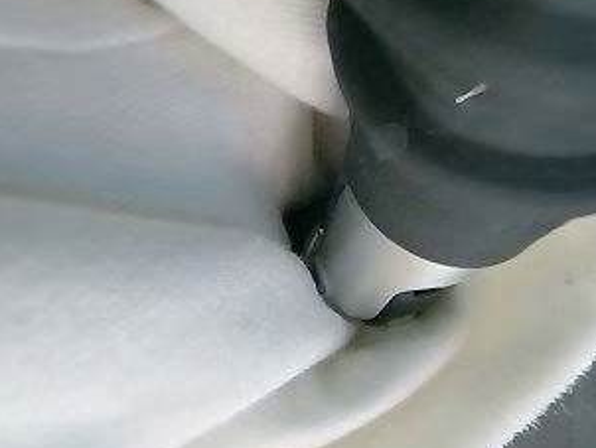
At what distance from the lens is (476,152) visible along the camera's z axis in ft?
0.24

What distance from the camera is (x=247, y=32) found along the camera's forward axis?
0.07m

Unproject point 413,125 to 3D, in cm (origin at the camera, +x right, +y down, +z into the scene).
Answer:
(1.3, -1.1, 7.2)

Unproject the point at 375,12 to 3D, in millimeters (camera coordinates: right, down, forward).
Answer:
(8, -21, 65)

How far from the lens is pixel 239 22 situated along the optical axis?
70 mm

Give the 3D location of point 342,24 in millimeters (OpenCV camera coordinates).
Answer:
(5, -22, 71)

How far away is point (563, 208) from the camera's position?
0.08m

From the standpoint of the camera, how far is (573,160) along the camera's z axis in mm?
74

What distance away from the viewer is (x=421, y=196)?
0.07 m

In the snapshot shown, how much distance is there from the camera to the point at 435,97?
7.0cm

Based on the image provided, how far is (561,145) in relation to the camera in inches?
2.84

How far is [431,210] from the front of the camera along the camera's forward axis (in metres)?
0.07
